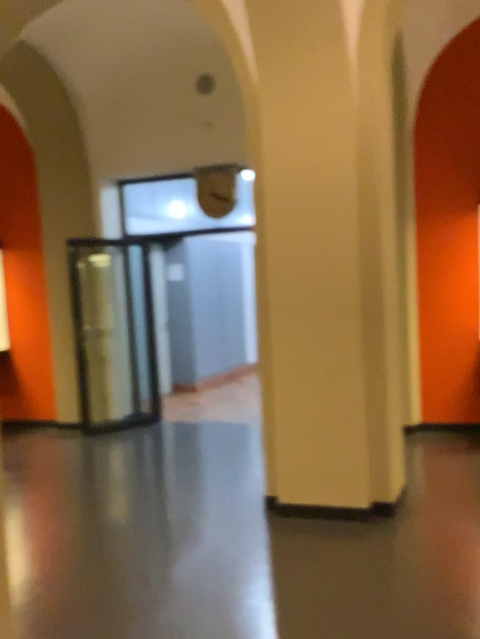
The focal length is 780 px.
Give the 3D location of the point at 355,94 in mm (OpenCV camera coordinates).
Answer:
(668, -1299, 4576)

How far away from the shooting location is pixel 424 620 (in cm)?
326

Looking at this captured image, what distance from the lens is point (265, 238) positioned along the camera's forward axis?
15.5 ft

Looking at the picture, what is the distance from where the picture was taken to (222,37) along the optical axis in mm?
4593

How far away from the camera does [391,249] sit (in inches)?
180

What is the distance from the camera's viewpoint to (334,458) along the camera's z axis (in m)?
4.72

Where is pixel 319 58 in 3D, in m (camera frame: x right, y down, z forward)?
(0.45, -1.46, 4.44)

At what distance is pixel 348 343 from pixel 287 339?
1.21ft

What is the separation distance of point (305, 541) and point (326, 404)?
2.75 feet

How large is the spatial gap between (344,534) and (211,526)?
80 cm

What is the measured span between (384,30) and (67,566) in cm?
349

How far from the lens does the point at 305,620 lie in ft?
10.9

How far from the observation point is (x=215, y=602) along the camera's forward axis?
3527mm

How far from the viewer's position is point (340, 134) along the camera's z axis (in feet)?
15.0

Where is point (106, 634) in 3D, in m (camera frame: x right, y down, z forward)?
(-0.57, 1.34, 3.26)

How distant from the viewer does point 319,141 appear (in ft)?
15.0
